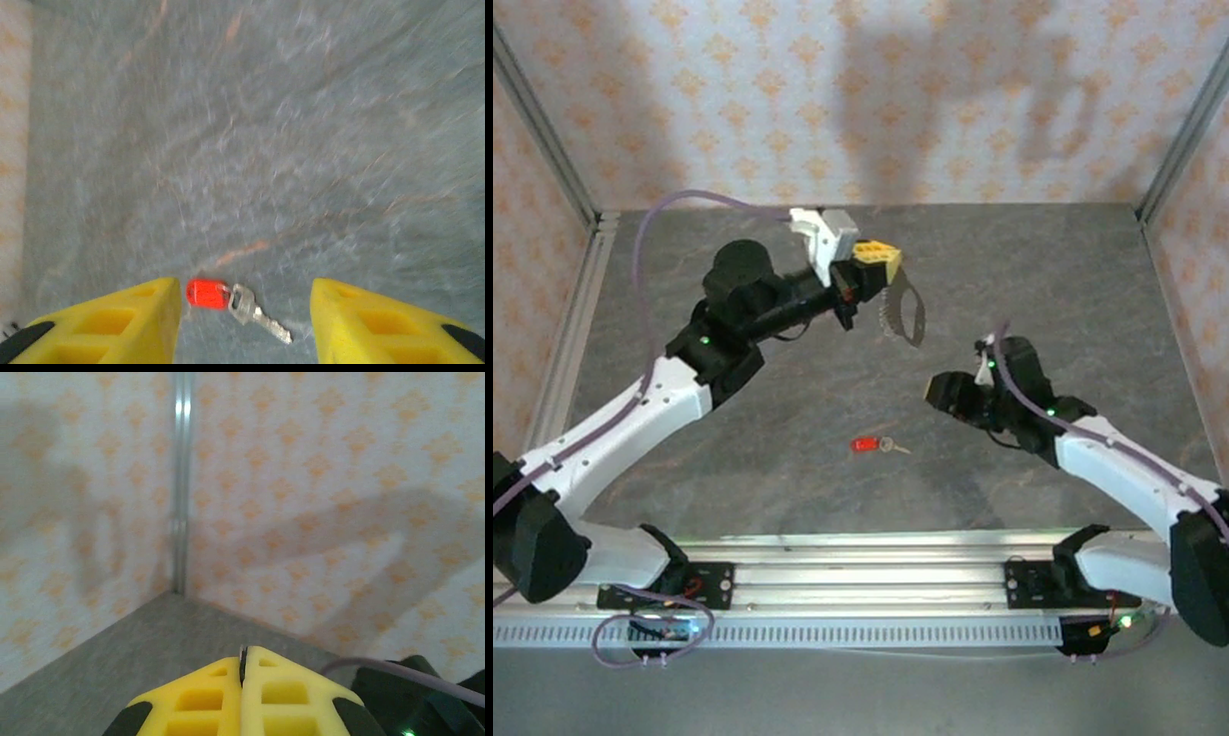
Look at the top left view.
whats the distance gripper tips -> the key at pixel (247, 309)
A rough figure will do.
Approximately 13 cm.
